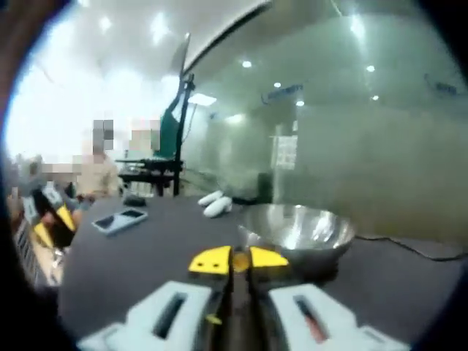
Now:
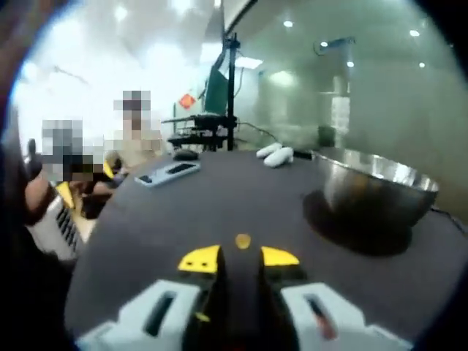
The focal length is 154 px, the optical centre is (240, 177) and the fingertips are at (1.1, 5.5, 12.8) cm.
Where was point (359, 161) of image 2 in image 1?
[282, 214]
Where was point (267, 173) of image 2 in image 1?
[207, 223]
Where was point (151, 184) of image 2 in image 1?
[106, 231]
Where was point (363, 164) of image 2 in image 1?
[286, 218]
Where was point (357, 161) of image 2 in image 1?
[281, 215]
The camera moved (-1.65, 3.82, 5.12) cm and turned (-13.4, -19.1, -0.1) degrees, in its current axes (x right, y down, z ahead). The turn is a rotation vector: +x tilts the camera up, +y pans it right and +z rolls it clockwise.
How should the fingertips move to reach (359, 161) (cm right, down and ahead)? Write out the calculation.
Same point in image 1: (282, 214)
Lens distortion: too large to triangulate
Depth by eye ≈ 21.7 cm
Right of the camera ≈ 21.4 cm
Down from the camera ≈ -2.9 cm
From the fingertips = (right, down, depth) - fingertips = (21.4, -2.9, 21.7) - (1.1, 5.5, 12.8) = (20.3, -8.4, 8.9) cm
Would closing now pinch that exact spot? no
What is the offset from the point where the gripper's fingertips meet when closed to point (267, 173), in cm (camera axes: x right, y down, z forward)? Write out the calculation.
Same point in image 1: (207, 223)
Lens distortion: too large to triangulate
Depth by eye ≈ 38.1 cm
Right of the camera = (x - centre x) * depth / focal length = (267 - 240) * 38.1 / 154 = 6.7 cm
Down from the camera = (y - centre y) * depth / focal length = (173 - 177) * 38.1 / 154 = -1.0 cm
From the fingertips = (right, down, depth) - fingertips = (6.7, -1.0, 38.1) - (1.1, 5.5, 12.8) = (5.6, -6.5, 25.3) cm
Would closing now pinch that exact spot? no
